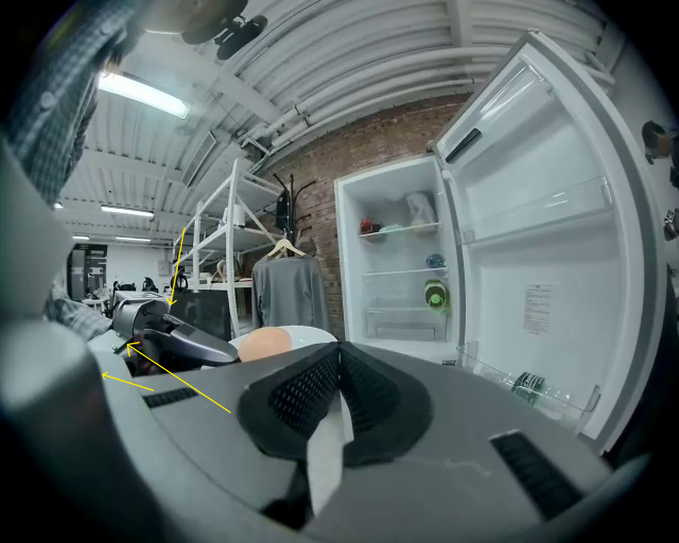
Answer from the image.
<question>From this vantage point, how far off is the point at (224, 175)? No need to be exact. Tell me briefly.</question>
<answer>175 cm from the camera.</answer>
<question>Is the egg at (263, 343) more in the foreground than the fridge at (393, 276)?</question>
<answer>yes</answer>
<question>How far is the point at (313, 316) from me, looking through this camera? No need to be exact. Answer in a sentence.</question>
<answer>Its depth is about 87 cm.</answer>
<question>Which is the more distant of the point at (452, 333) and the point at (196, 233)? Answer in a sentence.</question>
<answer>The point at (196, 233) is the farther one.</answer>
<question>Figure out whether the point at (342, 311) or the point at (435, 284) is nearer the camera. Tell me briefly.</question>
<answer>Going with the point at (435, 284).</answer>
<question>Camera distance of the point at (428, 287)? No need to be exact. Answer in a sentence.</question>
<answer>I'd say 65 cm.</answer>
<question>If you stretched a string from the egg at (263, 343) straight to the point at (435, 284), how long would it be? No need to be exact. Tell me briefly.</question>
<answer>Around 69 cm.</answer>
